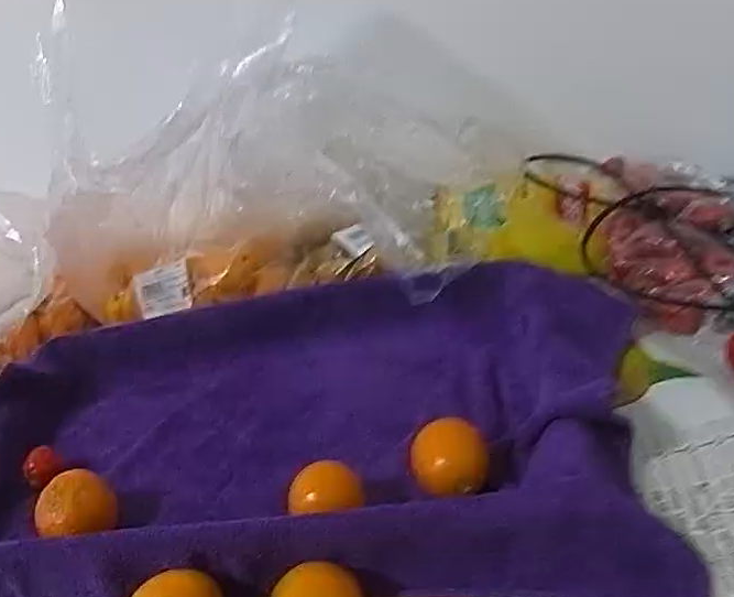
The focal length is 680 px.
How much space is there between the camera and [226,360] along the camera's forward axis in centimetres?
43.2

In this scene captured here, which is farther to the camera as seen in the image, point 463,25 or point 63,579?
point 463,25

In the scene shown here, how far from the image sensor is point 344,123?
45.2 centimetres

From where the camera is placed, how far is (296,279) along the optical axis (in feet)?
1.588

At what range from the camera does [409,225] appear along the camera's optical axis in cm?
44.6

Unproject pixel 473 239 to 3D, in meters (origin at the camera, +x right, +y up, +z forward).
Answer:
(0.068, 0.039, 0.435)

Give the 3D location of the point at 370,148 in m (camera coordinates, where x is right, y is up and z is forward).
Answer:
(0.001, 0.102, 0.448)

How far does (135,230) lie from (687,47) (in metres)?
0.450

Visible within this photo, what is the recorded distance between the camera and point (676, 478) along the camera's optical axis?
0.869ft

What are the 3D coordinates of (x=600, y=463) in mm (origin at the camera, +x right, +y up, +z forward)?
(88, -60, 238)

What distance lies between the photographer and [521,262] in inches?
15.61

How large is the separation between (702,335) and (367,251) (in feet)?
0.747

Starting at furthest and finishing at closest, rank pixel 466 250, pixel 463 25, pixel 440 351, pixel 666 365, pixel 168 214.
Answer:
pixel 463 25 → pixel 168 214 → pixel 466 250 → pixel 440 351 → pixel 666 365

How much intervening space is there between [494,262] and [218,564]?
246mm

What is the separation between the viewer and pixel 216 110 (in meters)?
0.369

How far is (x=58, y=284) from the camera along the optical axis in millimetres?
544

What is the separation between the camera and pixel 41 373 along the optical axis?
40.9 centimetres

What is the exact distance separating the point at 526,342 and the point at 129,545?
0.701ft

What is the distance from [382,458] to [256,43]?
26.8 cm

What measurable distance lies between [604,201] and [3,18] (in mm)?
531

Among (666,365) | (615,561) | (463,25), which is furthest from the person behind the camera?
(463,25)

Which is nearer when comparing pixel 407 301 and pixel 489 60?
pixel 407 301

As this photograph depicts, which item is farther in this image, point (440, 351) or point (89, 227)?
point (89, 227)
